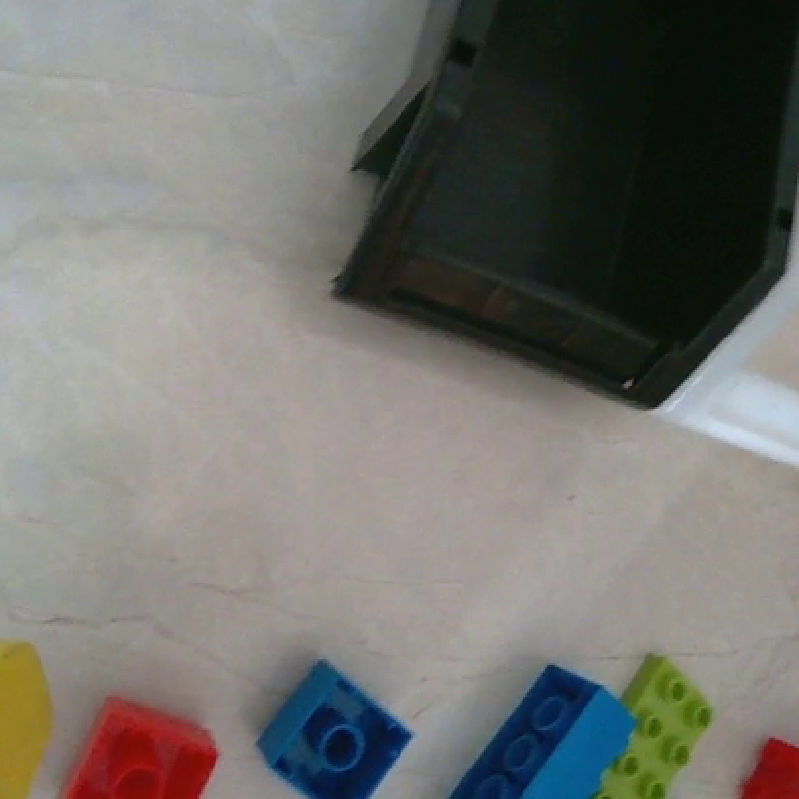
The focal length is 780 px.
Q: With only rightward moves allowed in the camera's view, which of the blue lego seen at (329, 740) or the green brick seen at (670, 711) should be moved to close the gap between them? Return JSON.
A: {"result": "the blue lego"}
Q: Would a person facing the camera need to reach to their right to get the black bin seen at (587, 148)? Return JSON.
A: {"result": "no"}
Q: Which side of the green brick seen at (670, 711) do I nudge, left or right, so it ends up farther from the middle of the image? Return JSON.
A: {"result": "left"}
